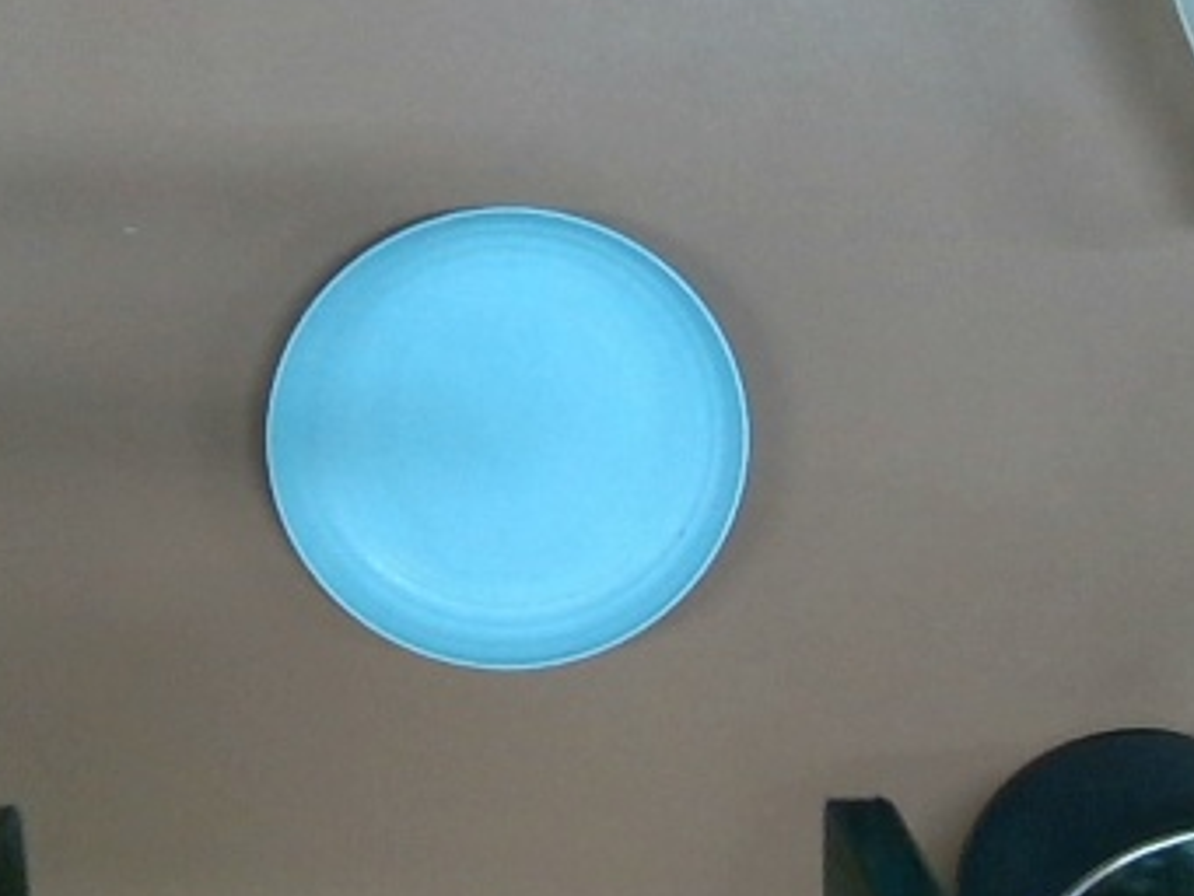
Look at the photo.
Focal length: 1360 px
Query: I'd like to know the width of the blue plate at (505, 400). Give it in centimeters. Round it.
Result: 20 cm.
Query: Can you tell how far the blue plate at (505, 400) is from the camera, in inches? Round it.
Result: 23 in.
